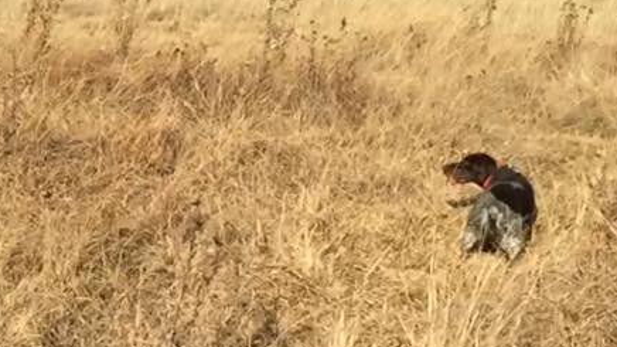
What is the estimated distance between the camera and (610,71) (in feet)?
26.2

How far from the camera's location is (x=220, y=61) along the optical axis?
6.88 meters

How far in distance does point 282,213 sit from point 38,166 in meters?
1.31

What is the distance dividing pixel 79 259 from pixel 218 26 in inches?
232

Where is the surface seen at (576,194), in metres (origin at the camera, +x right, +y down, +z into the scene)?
(1.36, 0.11, 4.79)

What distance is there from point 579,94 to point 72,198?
442cm

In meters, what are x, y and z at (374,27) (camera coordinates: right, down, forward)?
(0.63, -1.44, 8.83)

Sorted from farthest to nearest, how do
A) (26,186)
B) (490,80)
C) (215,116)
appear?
1. (490,80)
2. (215,116)
3. (26,186)

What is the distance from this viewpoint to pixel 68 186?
165 inches

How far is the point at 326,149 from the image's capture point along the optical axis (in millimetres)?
5141

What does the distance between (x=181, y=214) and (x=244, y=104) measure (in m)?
1.87

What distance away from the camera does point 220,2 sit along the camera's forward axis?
11.2 m

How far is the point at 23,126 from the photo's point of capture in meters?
4.84

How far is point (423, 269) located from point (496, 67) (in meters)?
4.18

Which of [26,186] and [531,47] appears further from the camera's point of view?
[531,47]

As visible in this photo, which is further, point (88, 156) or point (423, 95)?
point (423, 95)

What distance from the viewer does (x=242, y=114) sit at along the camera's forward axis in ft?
18.2

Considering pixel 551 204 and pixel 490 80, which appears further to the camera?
pixel 490 80

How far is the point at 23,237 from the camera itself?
11.6 feet

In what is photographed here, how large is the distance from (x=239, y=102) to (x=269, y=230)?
1826mm

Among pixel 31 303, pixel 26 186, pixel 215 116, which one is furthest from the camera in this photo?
pixel 215 116

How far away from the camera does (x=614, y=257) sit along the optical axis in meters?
3.96

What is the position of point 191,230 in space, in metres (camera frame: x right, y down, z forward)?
(-0.52, 0.25, 3.88)
